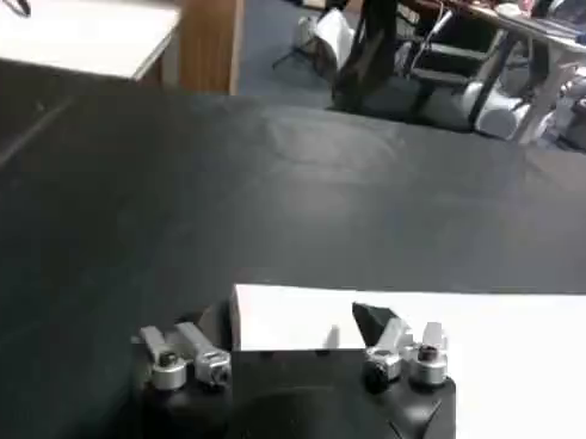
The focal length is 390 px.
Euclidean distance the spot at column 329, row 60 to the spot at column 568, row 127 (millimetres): 1918
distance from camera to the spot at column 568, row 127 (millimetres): 3134
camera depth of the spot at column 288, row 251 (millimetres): 299
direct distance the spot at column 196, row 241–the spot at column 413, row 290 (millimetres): 162
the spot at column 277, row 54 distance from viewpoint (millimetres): 3693
